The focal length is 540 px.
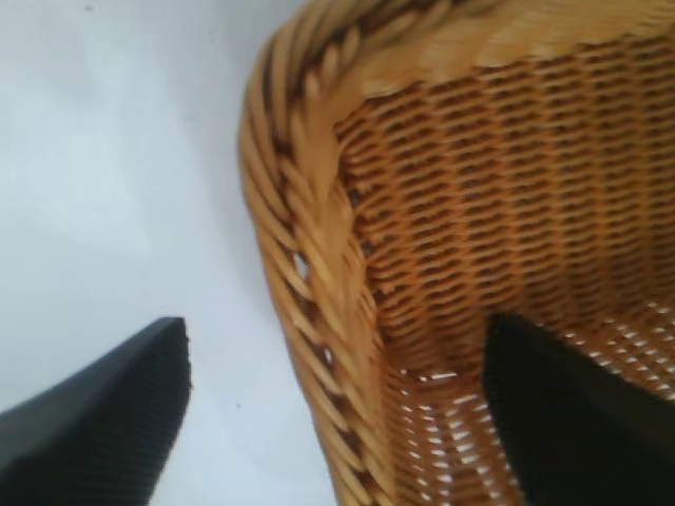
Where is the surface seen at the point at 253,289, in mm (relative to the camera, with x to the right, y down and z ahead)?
(-34, 20, 203)

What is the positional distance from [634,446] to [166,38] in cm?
16.5

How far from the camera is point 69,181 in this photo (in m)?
0.177

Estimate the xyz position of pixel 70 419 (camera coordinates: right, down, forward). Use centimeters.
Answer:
(-3.8, 2.5, 7.6)

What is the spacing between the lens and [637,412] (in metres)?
0.076

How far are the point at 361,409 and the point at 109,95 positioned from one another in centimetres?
12.3

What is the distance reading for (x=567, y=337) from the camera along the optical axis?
0.244 metres

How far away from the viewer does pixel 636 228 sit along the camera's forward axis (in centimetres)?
23.8

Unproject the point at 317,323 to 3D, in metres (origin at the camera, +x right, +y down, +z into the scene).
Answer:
(-0.006, 0.021, 0.132)

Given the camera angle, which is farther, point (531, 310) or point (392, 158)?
point (531, 310)

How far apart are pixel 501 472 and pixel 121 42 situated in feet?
0.656

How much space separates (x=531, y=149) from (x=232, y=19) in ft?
0.394

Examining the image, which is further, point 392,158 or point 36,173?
point 392,158

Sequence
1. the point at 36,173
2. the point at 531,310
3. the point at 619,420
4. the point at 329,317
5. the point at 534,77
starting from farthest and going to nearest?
the point at 531,310, the point at 534,77, the point at 36,173, the point at 329,317, the point at 619,420

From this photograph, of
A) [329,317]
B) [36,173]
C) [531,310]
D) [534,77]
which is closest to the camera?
[329,317]

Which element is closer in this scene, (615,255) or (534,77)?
(534,77)

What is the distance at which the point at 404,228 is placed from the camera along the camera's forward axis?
0.210 meters

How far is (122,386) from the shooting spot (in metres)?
0.090

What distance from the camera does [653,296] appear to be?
252mm

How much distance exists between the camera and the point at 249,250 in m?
0.199

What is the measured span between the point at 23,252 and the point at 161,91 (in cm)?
7.0

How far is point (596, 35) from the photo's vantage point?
0.197 metres
